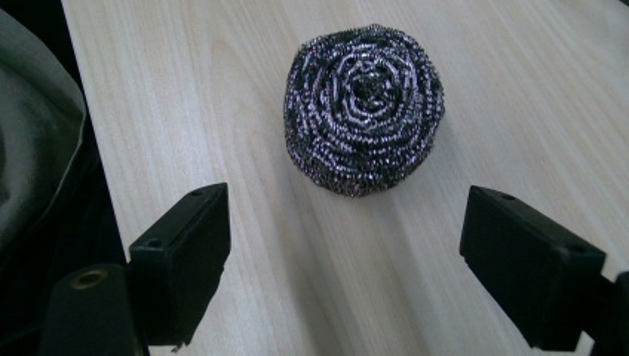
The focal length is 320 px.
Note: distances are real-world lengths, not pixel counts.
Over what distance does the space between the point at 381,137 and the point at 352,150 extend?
1.0 cm

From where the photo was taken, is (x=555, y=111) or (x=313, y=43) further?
(x=555, y=111)

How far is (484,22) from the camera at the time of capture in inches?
5.94

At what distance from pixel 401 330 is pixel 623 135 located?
125mm

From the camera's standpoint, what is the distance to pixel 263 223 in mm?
140

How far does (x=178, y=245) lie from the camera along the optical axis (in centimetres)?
6.5

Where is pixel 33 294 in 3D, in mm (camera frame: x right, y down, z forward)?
(-187, 78, 213)

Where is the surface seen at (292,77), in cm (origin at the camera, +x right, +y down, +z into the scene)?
(-0.7, -3.5, 11.3)

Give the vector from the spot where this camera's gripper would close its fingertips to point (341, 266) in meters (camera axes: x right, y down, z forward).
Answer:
(0.003, 0.030, 0.022)

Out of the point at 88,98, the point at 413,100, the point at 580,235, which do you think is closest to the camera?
the point at 413,100

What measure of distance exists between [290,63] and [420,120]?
75mm

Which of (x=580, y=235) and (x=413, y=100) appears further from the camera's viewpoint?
(x=580, y=235)

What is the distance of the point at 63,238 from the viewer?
224mm

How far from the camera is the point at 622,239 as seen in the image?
12.9 centimetres

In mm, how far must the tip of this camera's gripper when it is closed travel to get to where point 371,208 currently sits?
31

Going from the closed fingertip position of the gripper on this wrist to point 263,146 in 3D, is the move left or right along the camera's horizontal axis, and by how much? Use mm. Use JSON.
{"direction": "left", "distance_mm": 32}

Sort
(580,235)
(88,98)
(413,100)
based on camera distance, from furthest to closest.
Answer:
(88,98) → (580,235) → (413,100)

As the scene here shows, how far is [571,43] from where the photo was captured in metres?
0.146

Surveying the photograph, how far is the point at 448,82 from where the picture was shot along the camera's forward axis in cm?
14.6

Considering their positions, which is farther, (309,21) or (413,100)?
(309,21)

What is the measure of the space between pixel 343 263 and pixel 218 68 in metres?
0.107

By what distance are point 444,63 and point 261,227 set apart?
0.112m

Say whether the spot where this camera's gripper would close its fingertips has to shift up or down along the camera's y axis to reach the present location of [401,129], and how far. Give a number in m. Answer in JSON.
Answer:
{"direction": "up", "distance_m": 0.022}

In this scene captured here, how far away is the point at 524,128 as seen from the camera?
0.140 metres

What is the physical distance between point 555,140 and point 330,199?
0.101 metres

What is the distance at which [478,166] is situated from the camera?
0.455 feet

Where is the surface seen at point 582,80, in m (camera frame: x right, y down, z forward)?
(0.119, -0.043, 0.142)
